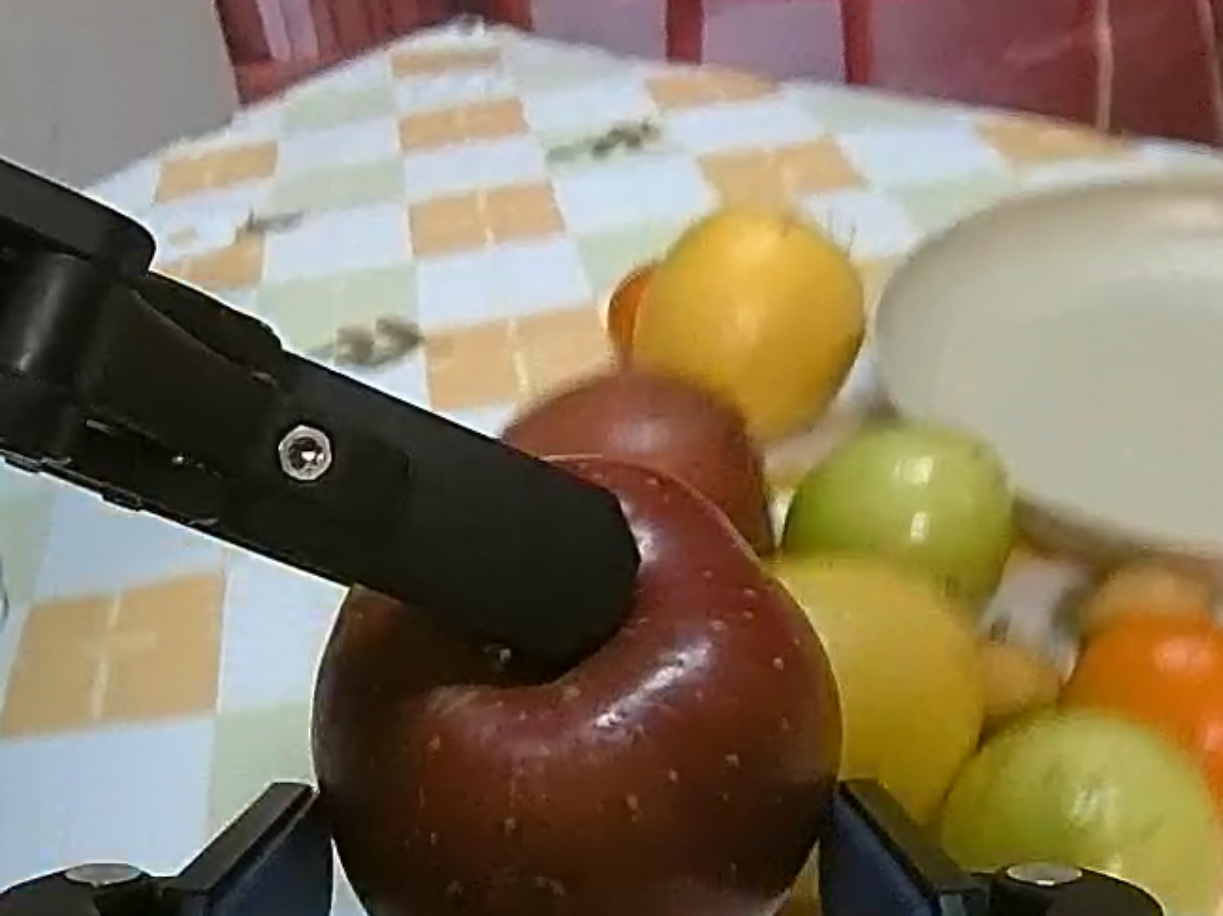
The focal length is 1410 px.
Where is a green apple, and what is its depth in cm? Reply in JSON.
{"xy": [917, 491], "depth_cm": 26.6}
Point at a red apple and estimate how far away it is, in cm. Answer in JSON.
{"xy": [571, 849], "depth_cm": 12.1}
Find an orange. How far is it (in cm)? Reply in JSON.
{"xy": [1178, 678], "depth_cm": 22.3}
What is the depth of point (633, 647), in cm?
12.7
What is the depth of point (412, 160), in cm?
57.4
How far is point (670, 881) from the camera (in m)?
0.123
